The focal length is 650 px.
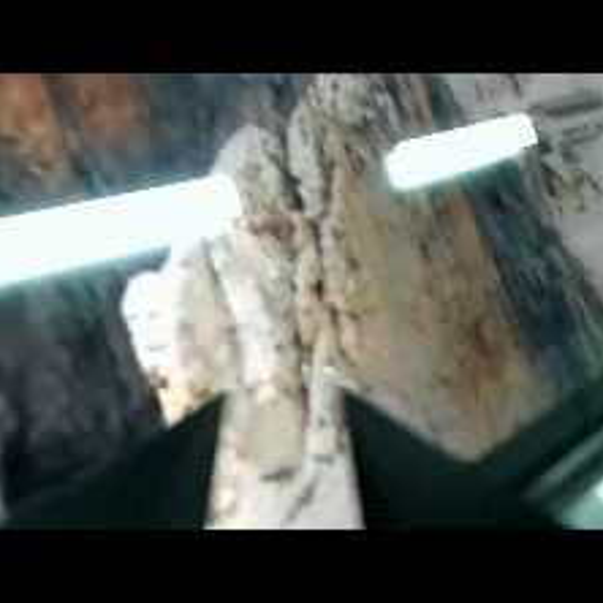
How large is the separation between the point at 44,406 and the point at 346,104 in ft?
0.949

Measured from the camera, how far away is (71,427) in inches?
12.89

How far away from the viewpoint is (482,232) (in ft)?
1.738

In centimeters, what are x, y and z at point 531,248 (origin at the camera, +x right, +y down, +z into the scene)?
(19.5, -4.5, 56.2)

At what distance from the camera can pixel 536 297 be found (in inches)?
21.92

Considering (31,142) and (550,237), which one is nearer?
(31,142)

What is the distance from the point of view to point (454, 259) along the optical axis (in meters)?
0.508

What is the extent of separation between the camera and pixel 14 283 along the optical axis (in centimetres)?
32.3

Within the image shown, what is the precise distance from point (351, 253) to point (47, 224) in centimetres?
20.1

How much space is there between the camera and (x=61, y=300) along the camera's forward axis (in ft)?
1.096

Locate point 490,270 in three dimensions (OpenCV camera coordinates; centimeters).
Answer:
(15.1, -2.5, 52.9)

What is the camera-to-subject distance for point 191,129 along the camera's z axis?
1.290ft

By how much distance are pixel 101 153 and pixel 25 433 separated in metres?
0.155

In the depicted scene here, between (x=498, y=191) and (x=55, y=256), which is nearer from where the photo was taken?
(x=55, y=256)

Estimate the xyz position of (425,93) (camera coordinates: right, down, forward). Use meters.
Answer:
(0.096, -0.163, 0.515)

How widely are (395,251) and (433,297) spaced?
47 millimetres

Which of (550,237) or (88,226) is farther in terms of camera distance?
(550,237)

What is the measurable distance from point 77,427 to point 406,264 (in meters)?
0.258

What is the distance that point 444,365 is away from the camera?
484mm

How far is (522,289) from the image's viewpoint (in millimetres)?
548

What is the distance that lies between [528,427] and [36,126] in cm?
41.7
